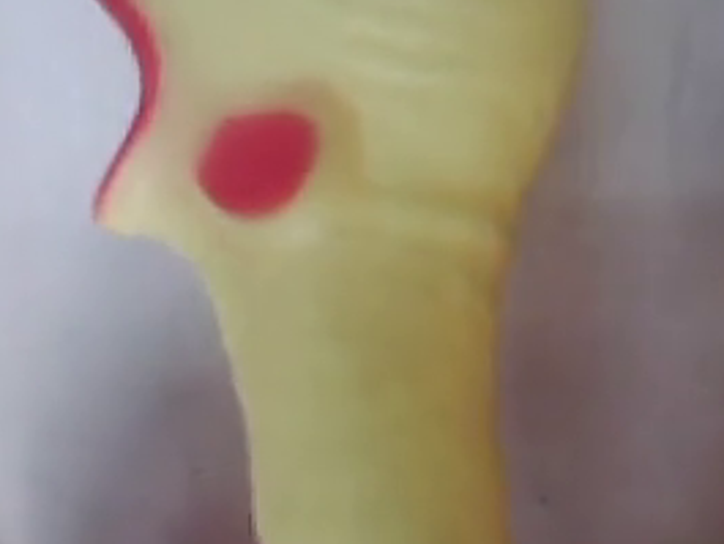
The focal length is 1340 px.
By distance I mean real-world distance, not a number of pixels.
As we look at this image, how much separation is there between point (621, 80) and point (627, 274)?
0.078 feet

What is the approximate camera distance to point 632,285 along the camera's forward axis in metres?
0.17

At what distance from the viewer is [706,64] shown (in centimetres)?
16.0

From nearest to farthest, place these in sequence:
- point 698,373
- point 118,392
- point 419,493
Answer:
point 419,493
point 698,373
point 118,392

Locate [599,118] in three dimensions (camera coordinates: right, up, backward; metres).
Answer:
(0.029, 0.018, -0.166)

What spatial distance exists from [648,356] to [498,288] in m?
0.04

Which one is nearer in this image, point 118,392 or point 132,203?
point 132,203

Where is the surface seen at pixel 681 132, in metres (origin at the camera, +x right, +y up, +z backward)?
(0.038, 0.016, -0.163)

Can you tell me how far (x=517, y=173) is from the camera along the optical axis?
5.54 inches

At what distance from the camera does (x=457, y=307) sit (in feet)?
0.45

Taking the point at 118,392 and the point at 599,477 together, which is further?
the point at 118,392

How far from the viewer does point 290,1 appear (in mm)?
134

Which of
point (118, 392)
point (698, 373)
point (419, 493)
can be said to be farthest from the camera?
point (118, 392)

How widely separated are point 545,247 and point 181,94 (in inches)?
2.20

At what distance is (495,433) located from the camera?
13.9cm

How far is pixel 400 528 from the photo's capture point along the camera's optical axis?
0.13 meters

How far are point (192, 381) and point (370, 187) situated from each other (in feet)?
0.24

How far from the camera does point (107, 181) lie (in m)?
0.15

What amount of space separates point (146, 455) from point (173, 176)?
0.08 metres

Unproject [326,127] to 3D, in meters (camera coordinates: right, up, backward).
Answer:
(-0.004, 0.014, -0.133)

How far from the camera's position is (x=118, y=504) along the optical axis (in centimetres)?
21.0
